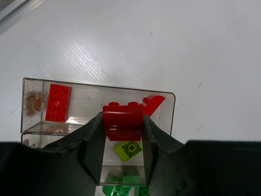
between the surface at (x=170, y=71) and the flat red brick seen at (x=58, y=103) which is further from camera The surface at (x=170, y=71), it's more distant.
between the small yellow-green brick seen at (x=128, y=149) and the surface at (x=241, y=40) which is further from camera The surface at (x=241, y=40), it's more distant.
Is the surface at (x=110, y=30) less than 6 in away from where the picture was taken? No
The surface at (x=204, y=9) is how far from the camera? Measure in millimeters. Roughly 321 mm from the viewpoint.
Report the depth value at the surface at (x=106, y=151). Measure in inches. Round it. I'd estimate 12 in.
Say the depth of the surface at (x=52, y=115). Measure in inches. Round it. Its depth is about 11 in.
